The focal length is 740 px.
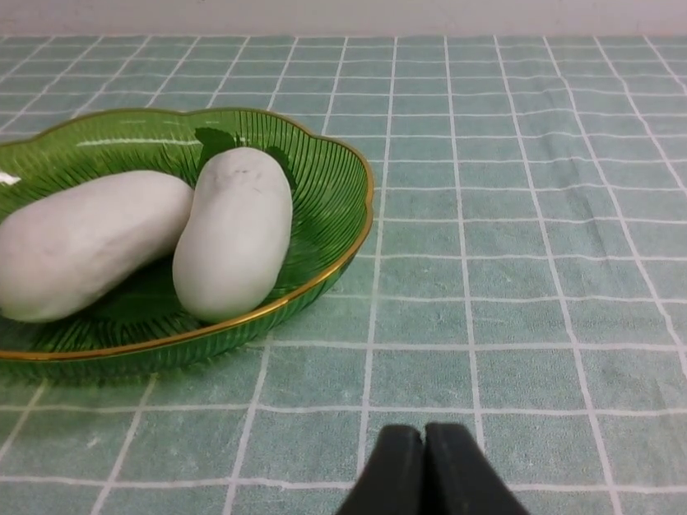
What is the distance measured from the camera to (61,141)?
47.7cm

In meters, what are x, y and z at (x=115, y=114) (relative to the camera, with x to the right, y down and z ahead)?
(-0.143, -0.089, 0.488)

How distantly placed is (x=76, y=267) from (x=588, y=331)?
9.54 inches

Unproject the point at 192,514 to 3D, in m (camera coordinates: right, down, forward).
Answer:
(-0.055, 0.095, 0.278)

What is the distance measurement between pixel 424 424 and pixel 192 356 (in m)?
0.10

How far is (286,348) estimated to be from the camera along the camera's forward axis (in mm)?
355

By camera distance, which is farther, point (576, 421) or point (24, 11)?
point (24, 11)

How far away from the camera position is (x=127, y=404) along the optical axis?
1.085 feet

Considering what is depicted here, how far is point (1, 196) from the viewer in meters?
0.45

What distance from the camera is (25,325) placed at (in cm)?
37.8

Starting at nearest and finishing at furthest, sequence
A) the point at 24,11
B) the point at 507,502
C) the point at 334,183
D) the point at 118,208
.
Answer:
the point at 507,502 → the point at 118,208 → the point at 334,183 → the point at 24,11

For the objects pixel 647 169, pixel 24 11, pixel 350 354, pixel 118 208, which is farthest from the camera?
pixel 24 11

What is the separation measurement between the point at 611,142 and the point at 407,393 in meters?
0.30

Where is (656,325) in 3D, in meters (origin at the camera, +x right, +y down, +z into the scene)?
(0.153, 0.033, 0.354)

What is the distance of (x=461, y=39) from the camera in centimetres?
74.7

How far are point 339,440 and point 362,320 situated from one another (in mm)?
81

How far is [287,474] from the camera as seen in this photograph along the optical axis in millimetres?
290

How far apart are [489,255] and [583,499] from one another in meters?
0.17

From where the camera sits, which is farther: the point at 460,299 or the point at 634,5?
the point at 634,5

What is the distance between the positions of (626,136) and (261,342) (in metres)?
0.33

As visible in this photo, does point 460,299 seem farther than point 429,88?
No

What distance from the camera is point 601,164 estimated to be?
0.50 m

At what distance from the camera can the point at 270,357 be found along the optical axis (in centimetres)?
35.1
